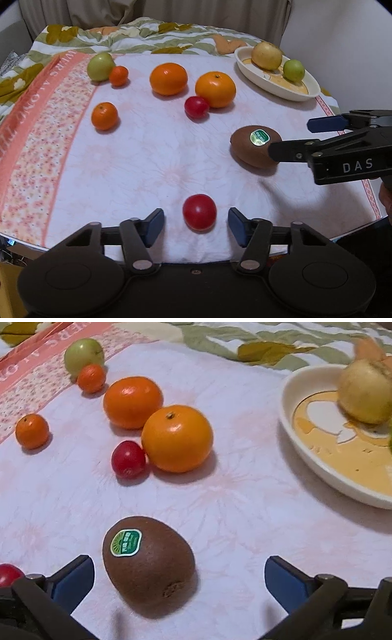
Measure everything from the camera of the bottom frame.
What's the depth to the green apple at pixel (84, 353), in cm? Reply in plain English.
In camera coordinates, the green apple at pixel (84, 353) has a depth of 34.3 cm.
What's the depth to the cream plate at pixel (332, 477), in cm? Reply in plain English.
The cream plate at pixel (332, 477) is at a depth of 21.1 cm.
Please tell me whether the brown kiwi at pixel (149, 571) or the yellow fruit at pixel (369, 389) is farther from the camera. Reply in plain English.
Between the yellow fruit at pixel (369, 389) and the brown kiwi at pixel (149, 571), the one that lies farther from the camera is the yellow fruit.
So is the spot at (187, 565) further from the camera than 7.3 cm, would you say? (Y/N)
Y
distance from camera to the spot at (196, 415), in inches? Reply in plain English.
From the viewpoint of this photo, the spot at (196, 415) is 9.5 in away.
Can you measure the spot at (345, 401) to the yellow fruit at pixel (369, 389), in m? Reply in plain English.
A straight line from the spot at (345, 401) to the yellow fruit at pixel (369, 389) would be 0.032 m long.
